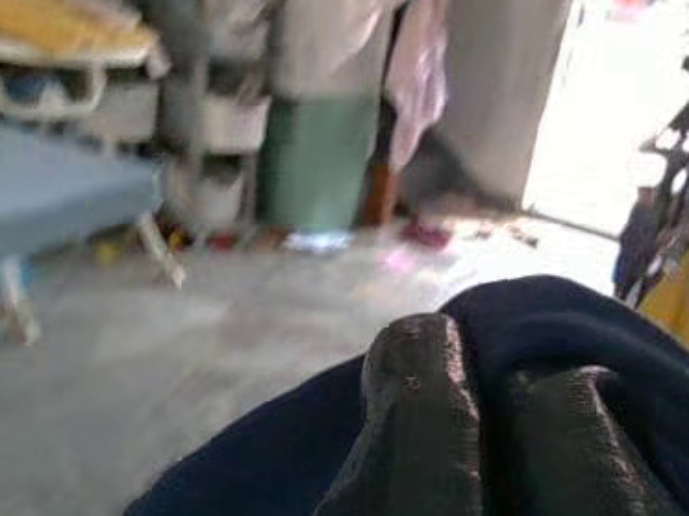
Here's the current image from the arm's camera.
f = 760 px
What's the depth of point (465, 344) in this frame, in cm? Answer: 8.9 cm.
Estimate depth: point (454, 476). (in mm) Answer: 63 mm.
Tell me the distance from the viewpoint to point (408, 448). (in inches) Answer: 2.6 in.
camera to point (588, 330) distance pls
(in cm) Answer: 8.7 cm.
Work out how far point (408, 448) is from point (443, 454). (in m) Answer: 0.003 m.
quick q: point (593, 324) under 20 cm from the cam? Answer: Yes.
